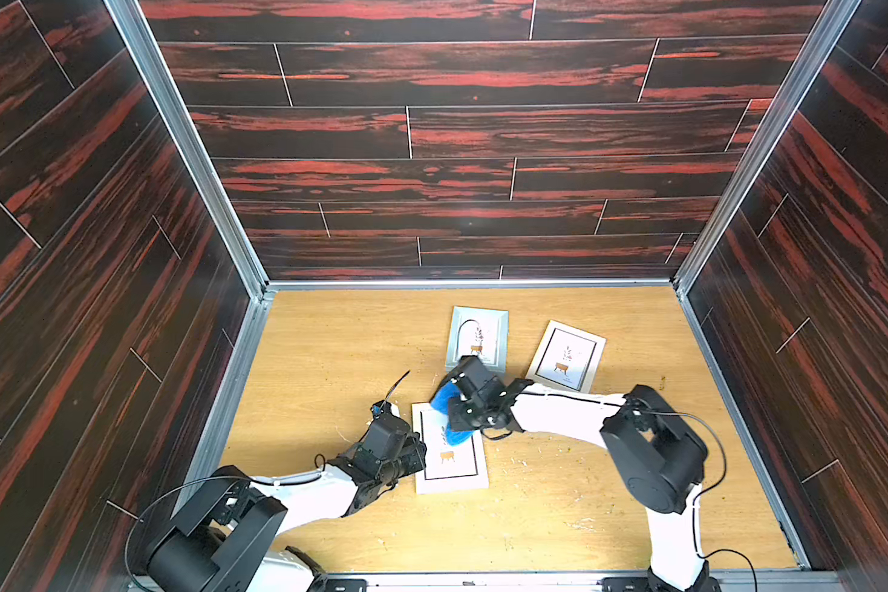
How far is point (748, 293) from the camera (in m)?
0.98
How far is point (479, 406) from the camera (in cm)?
77.4
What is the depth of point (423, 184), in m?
1.00
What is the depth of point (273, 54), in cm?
80.1
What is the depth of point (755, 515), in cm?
84.8
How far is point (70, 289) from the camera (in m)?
0.65
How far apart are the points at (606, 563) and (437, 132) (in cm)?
88.4
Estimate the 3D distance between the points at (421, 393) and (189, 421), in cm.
50.2
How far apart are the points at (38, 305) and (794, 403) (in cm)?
125.8
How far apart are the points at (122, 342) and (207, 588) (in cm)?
52.3
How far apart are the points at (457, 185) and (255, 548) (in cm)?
81.5
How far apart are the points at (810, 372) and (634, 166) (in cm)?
53.2
